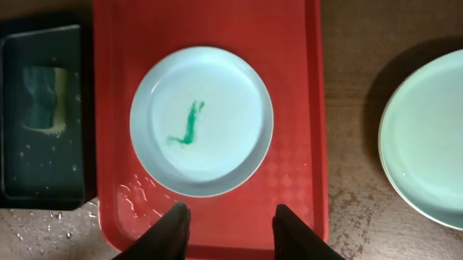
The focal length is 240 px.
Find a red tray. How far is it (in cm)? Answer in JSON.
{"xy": [264, 29], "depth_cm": 29.9}
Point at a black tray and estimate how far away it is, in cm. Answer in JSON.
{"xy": [48, 179], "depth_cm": 35.2}
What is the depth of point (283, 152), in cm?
28.9
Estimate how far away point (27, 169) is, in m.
0.361
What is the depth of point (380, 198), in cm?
26.8
